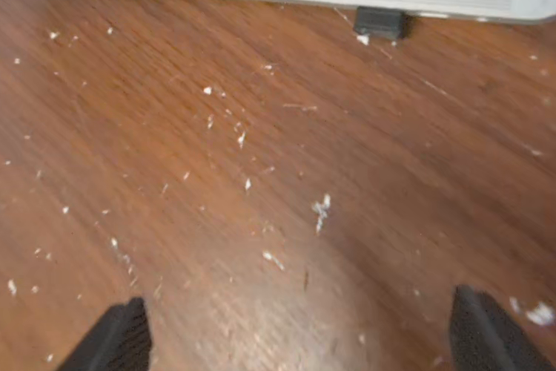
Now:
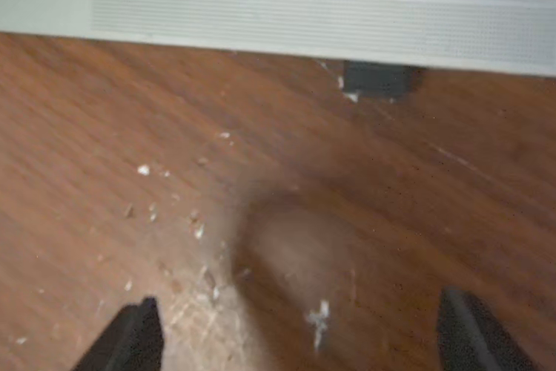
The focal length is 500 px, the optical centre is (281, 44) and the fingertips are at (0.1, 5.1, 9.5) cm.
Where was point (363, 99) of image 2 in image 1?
[372, 42]
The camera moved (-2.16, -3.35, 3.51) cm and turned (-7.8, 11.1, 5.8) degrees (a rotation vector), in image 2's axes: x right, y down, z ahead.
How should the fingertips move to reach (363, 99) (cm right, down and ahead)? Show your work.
Match in image 1: (372, 42)
Lens distortion: small
Corrected for the turn = (372, 42) rotated by (7.8, -11.1, -5.8) degrees = (270, -30)
Shift in y = -30 - 99 = -129 px
Pixels from centre = -30 - 44 = -74 px
Depth = (focal length * move down - pixels from centre * move ahead) / shift = (500 * (-3.35) - (-74) * 3.51) / (-129) = (-1675 - (-259.74)) / (-129) = -1415.26 / (-129) = 11.0 cm
Right of the camera = (x - centre x) * depth / focal length = (363 - 281) * 11.0 / 500 = 1.8 cm
Down from the camera = (y - centre y) * depth / focal length = (99 - 44) * 11.0 / 500 = 1.2 cm
Offset = (right, down, depth) - fingertips = (1.8, 1.2, 11.0) - (0.1, 5.1, 9.5) = (1.7, -3.9, 1.5) cm
Between the fingers? no
